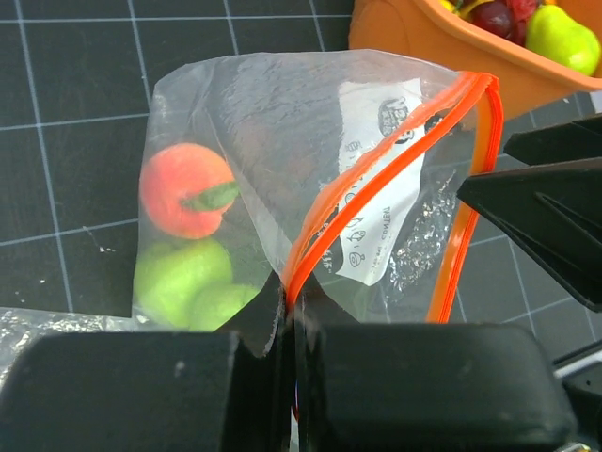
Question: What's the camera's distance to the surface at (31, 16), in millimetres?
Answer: around 364 millimetres

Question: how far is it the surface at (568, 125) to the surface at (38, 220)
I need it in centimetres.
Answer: around 42.4 centimetres

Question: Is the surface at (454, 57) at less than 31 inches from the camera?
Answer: yes

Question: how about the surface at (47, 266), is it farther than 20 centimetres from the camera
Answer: yes

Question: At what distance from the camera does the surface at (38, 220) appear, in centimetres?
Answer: around 34.1 centimetres

